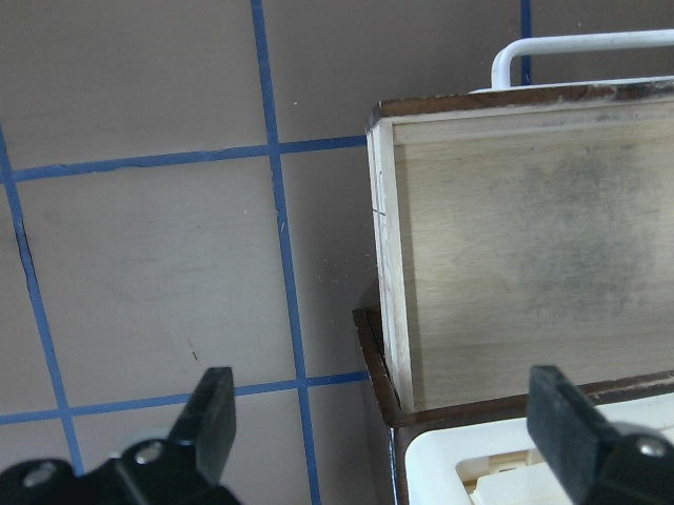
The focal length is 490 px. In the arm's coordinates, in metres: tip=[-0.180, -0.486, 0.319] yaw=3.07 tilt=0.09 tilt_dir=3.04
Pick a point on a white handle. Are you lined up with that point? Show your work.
White handle: pixel (656, 37)
Going straight down, the gripper lands at: (333, 222)
Gap right in the image ~ 0.206 m
Gap up in the image ~ 0.137 m
Image right, in the arm's axes = (cos(yaw), sin(yaw)) = (cos(3.07), sin(3.07)) = (-0.997, 0.072)
Image up, in the arm's axes = (-sin(yaw), cos(yaw)) = (-0.072, -0.997)
Move = gap right * image right + gap up * image up = 0.206 * (-0.997, 0.072) + 0.137 * (-0.072, -0.997) = (-0.215, -0.122) m
Goal = tip + move = (-0.180, -0.486) + (-0.215, -0.122) = (-0.395, -0.608) m
Length of the move = sqrt((-0.215)**2 + (-0.122)**2) = 0.247 m
Lined up (within 0.02 m)? 0.247 >= 0.02, so no
